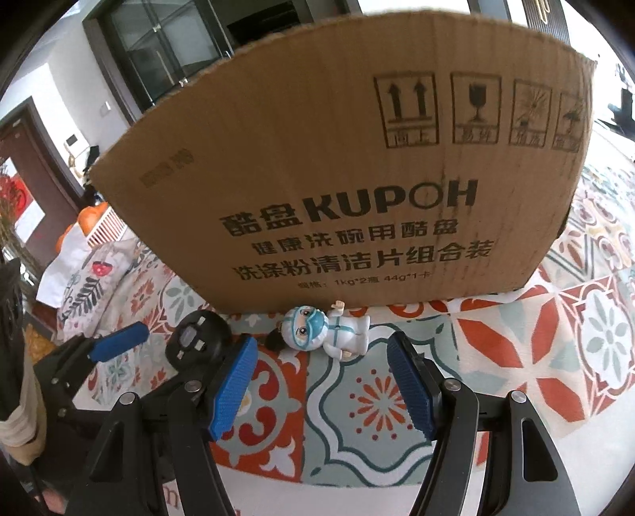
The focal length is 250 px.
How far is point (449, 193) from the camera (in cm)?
7.7
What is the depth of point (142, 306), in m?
0.234
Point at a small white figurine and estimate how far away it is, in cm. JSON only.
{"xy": [305, 328], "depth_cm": 13.1}
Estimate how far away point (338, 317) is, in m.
0.139
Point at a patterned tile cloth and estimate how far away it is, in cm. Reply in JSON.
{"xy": [316, 420], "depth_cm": 12.3}
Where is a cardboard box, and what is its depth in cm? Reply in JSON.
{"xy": [402, 156], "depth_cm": 6.8}
